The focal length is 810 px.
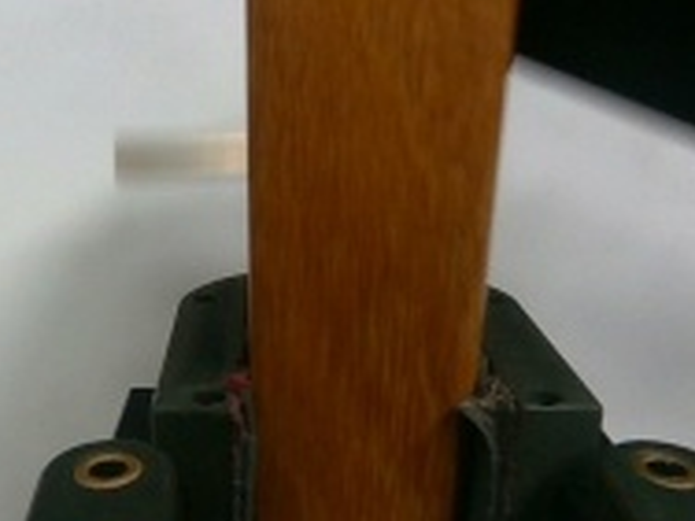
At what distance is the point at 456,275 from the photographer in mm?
77

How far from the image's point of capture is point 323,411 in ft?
0.26

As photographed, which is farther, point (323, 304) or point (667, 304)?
point (667, 304)

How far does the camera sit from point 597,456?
0.258 feet

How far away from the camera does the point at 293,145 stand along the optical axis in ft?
0.24

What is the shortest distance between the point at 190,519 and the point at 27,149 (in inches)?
9.81

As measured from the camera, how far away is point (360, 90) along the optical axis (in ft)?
0.24

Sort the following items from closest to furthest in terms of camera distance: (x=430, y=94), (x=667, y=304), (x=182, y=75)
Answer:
1. (x=430, y=94)
2. (x=667, y=304)
3. (x=182, y=75)

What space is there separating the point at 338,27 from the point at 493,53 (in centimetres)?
1.4

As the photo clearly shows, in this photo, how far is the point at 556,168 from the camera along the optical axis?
0.35 m

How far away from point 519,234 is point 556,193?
36mm

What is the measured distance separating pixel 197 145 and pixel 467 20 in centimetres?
25.4

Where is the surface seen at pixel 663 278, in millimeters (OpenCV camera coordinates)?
(117, 7, 313)

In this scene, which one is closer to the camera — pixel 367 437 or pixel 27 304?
pixel 367 437

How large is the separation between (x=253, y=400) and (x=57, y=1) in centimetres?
35.0

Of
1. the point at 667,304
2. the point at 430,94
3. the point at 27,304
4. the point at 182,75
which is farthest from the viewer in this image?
the point at 182,75

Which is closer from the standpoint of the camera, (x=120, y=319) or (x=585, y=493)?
(x=585, y=493)

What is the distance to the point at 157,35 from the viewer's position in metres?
0.37

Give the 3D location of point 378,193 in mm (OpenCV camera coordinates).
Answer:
(3, -6, 75)

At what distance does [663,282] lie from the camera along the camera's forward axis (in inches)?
12.21

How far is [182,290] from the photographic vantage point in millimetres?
258

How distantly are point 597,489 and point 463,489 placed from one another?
13mm

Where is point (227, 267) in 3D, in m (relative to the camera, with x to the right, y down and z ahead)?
(-0.041, 0.003, 0.270)
